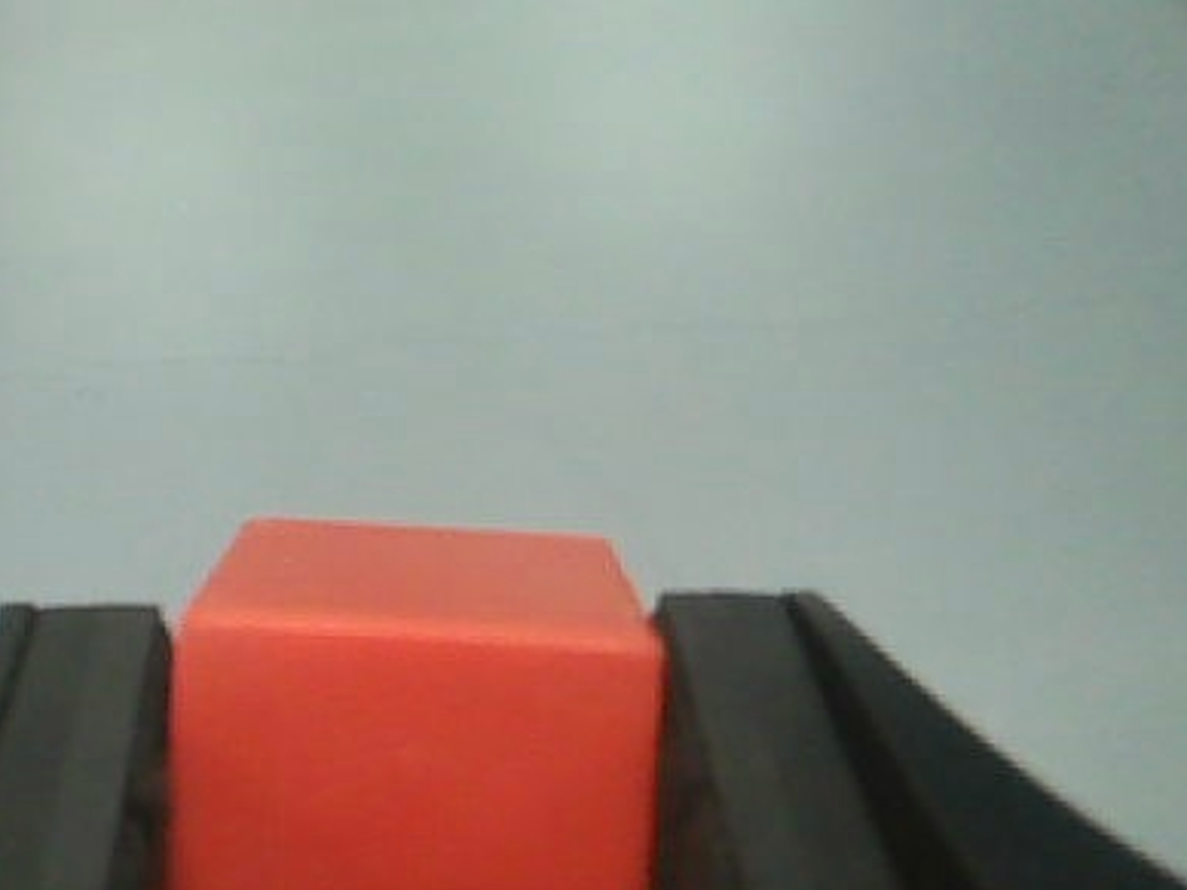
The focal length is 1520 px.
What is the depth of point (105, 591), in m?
1.339
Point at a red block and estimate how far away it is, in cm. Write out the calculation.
Position in the image: (417, 711)
Edge pixels: (171, 796), (654, 815)
Size in the image = sqrt((654 - 171)^2 + (815 - 796)^2) = 483 px
Real size: about 3.3 cm
Depth = focal length * real size / size in the image = 1520 * 3.3 / 483 = 10.4 cm
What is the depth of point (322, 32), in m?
1.944
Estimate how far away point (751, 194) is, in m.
1.572
